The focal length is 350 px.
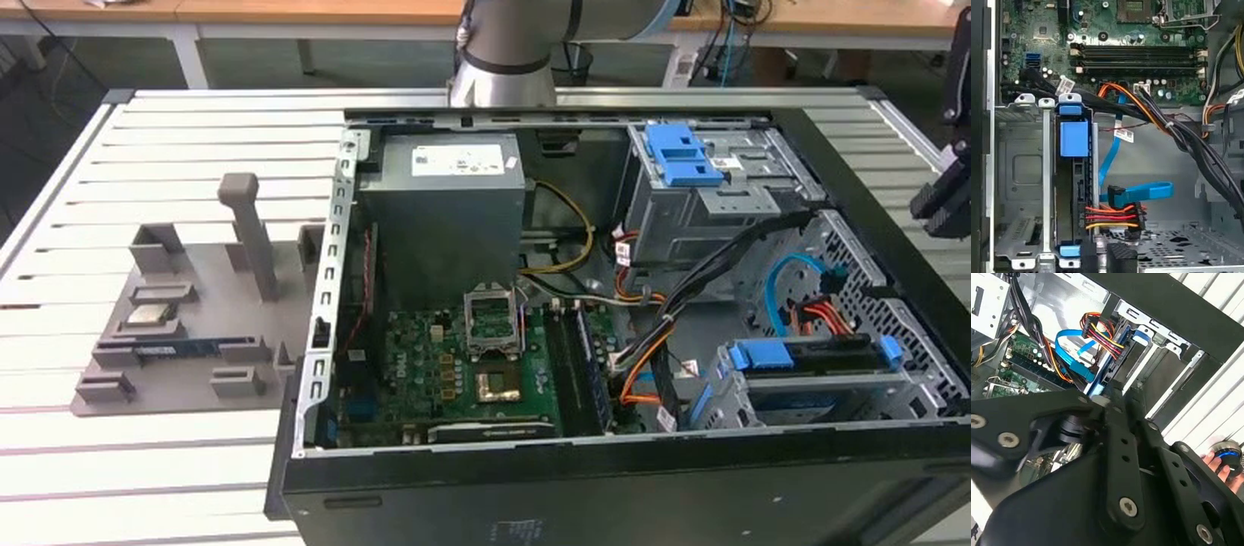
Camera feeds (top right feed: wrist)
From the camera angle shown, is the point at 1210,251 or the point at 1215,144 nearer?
the point at 1210,251

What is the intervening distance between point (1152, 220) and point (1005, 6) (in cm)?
30.8

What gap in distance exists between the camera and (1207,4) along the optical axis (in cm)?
40.7

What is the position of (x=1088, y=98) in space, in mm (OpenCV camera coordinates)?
(-19, -37, 338)

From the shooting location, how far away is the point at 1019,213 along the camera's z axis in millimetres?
403

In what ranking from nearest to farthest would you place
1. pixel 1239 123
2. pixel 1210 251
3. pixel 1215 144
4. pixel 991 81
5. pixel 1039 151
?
pixel 991 81, pixel 1210 251, pixel 1239 123, pixel 1215 144, pixel 1039 151

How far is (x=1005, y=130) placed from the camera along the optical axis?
40.6cm

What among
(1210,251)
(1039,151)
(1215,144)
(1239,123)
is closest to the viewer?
(1210,251)

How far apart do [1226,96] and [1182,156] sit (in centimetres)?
9.1

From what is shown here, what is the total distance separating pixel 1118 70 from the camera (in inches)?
15.39

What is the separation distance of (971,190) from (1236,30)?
1.151ft

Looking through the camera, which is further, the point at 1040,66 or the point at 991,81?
the point at 1040,66

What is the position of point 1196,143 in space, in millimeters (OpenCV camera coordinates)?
(85, 7, 342)

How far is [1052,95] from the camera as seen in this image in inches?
13.33

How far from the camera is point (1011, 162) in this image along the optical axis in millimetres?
405

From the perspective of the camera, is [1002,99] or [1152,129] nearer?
[1002,99]

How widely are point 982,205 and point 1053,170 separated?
0.058 m

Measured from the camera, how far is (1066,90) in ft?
1.094

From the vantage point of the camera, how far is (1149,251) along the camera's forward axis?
0.336m

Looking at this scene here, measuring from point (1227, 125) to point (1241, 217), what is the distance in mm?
96

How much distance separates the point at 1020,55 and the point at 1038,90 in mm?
79

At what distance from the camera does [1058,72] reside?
0.400m

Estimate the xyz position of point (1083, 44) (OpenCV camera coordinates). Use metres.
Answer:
(-0.029, -0.106, 0.394)
